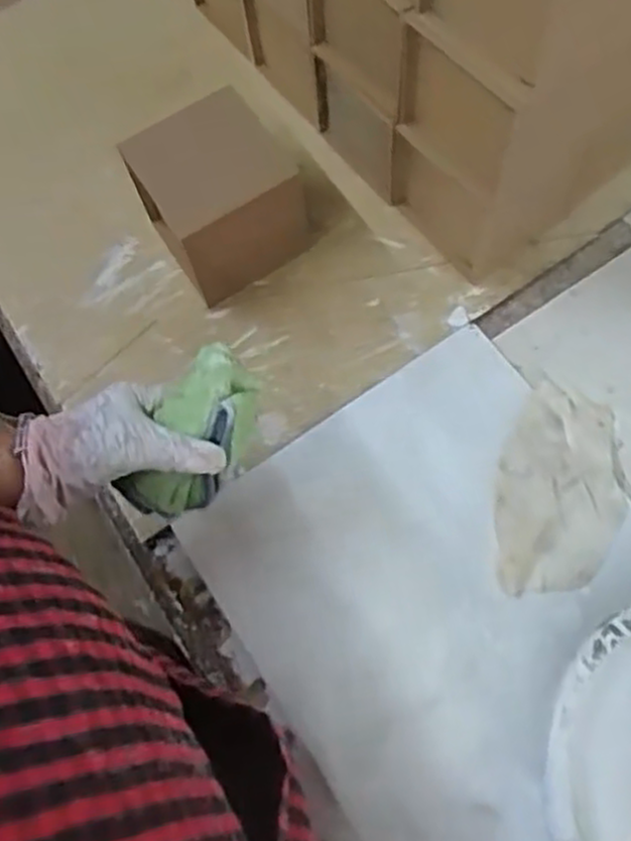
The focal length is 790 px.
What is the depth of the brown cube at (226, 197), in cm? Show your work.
Edges: (177, 111), (273, 272)
True span: about 16.2 cm
Span in pixels = sqrt((273 - 177)^2 + (272 - 111)^2) = 187 px
Distance = focal length * true span / span in pixels = 790 * 16.2 / 187 = 68.4 cm
